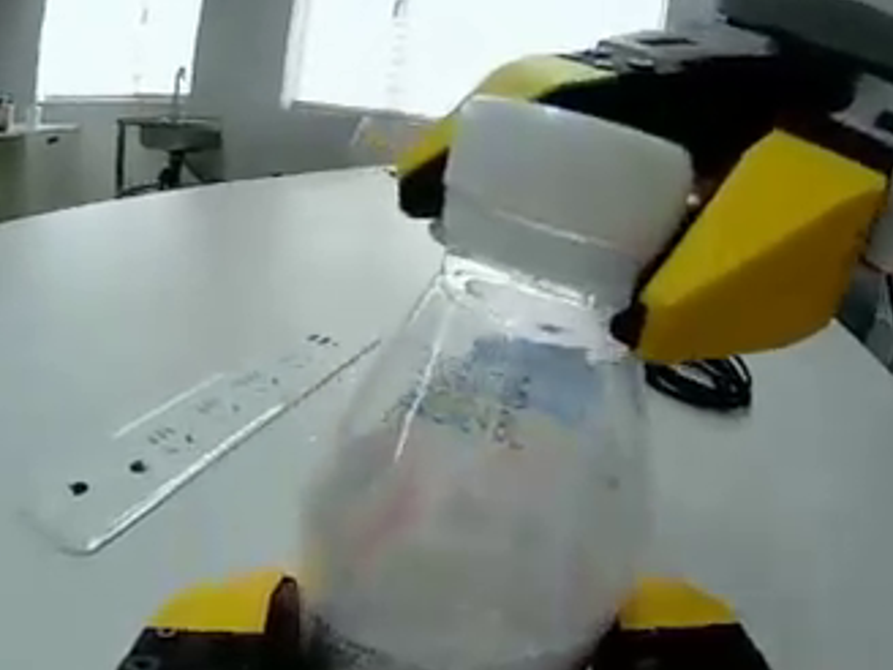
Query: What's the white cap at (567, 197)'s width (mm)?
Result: 20
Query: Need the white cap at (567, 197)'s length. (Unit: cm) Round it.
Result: 3
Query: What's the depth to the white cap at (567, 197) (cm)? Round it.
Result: 6
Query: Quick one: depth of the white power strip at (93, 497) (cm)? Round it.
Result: 22
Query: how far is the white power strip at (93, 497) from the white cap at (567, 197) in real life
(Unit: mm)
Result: 251
